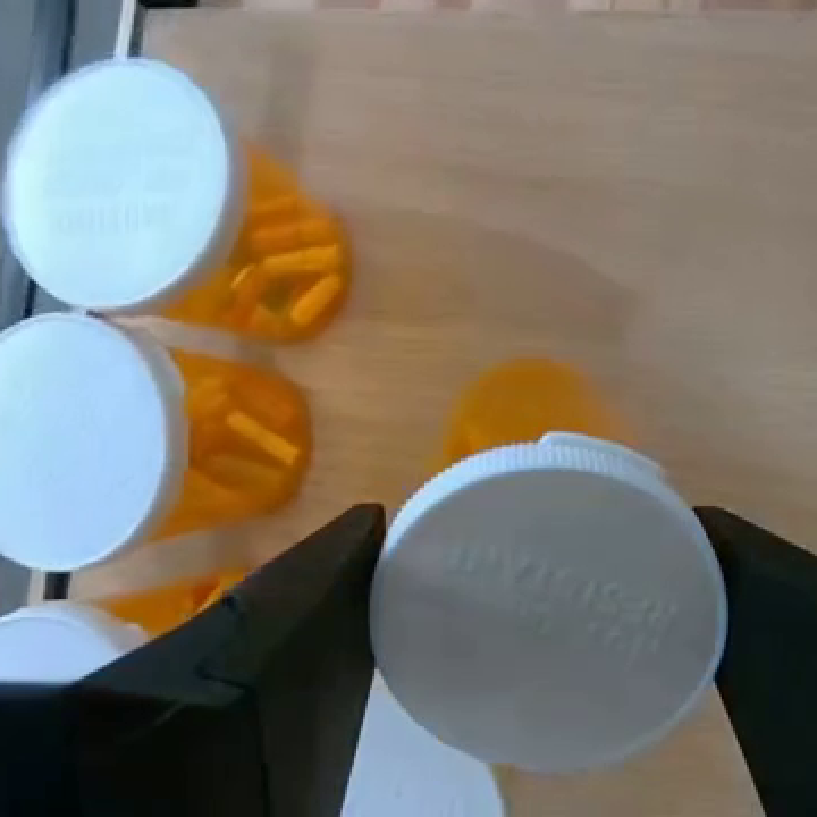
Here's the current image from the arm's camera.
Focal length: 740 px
**The medicine bottle: how wide?
[A] 9.7 cm [B] 2.0 cm [C] 0.9 cm [D] 4.4 cm**
[D] 4.4 cm

